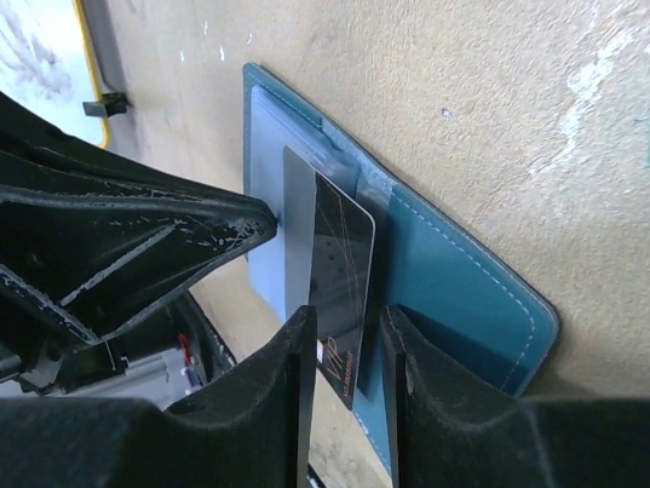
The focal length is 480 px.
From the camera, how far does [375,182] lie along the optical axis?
13.9 cm

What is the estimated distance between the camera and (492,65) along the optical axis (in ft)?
0.32

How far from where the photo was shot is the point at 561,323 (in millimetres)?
98

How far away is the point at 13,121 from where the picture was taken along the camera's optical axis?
164 mm

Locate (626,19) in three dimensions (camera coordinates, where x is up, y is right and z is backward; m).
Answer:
(0.035, 0.048, -0.073)

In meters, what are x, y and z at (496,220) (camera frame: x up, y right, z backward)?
(0.005, 0.039, -0.107)

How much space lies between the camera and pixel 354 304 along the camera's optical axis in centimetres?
15.3

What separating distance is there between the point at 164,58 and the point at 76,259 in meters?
0.20

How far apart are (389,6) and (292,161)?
0.194ft

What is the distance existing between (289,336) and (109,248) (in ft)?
0.32

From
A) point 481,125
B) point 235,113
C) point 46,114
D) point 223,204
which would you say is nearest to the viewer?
point 481,125

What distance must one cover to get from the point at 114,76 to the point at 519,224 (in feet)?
1.73

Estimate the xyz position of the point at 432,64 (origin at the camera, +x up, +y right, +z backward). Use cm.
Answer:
(4.2, 2.6, -11.3)

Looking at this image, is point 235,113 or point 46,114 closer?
point 235,113

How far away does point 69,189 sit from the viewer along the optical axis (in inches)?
6.10

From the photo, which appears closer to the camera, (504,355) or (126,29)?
(504,355)

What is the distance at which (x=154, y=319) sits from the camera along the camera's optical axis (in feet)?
1.63

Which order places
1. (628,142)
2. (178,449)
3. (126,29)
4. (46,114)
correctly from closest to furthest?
(178,449) → (628,142) → (126,29) → (46,114)

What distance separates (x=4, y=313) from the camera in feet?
0.56

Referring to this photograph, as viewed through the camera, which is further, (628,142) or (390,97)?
(390,97)

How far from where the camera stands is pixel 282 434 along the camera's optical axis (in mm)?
76

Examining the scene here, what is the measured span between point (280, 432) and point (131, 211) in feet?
0.39

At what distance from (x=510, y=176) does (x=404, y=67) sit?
4.2cm
